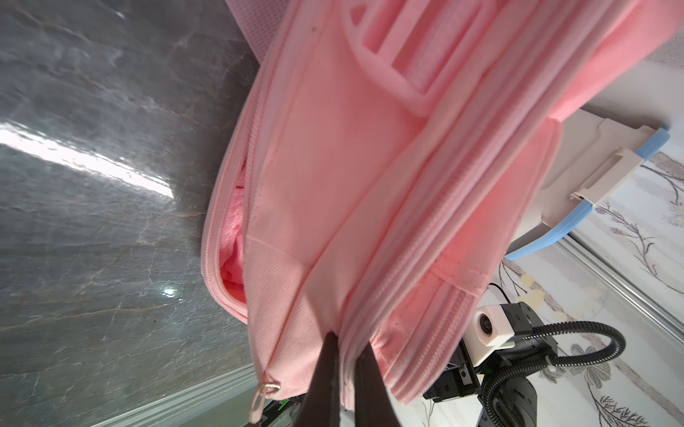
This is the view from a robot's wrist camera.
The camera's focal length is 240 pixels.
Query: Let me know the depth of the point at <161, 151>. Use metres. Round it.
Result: 0.11 metres, roughly.
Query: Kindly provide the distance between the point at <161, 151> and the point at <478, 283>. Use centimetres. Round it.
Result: ~15 centimetres
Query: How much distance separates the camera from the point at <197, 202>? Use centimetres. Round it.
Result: That's 14 centimetres.
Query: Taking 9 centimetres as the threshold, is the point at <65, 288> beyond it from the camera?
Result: Yes
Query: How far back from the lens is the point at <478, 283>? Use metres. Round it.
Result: The point at <478, 283> sits about 0.09 metres away.
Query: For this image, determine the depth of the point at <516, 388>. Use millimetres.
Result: 316 millimetres.
